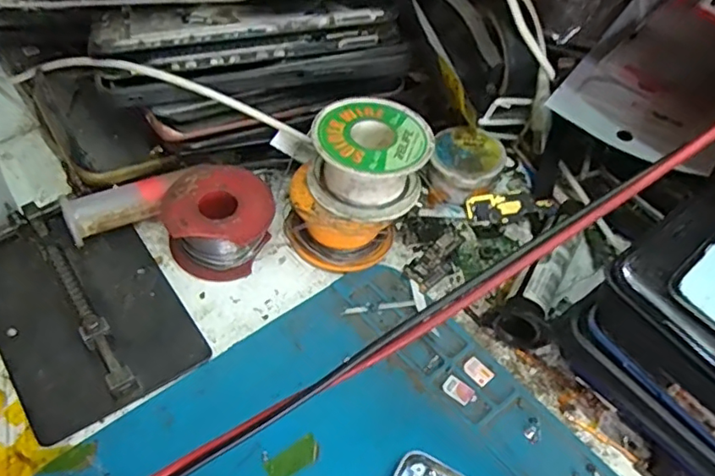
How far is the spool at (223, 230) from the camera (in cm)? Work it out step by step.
Edge pixels: (158, 215), (274, 215)
Physical size ≈ 5.7 cm
Size in pixels = 274 − 158 = 116 px
Focal length ≈ 570 px
Depth = focal length × physical size ÷ size in pixels = 570 × 5.7 ÷ 116 = 28.0 cm
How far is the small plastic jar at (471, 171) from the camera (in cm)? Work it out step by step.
Edge pixels: (426, 165), (506, 165)
Physical size ≈ 4.2 cm
Size in pixels = 506 − 426 = 80 px
Depth = focal length × physical size ÷ size in pixels = 570 × 4.2 ÷ 80 = 29.9 cm
